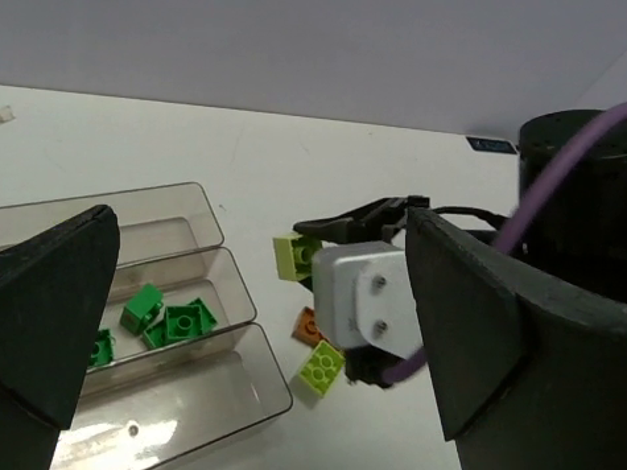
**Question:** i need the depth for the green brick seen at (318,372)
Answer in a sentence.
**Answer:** That's 49.1 centimetres.

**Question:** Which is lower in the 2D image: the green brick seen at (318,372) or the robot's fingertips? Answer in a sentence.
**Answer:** In the 2D image, the green brick seen at (318,372) appears lower than the robot's fingertips.

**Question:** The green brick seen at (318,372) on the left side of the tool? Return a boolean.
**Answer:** false

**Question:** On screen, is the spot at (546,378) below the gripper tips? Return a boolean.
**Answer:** True.

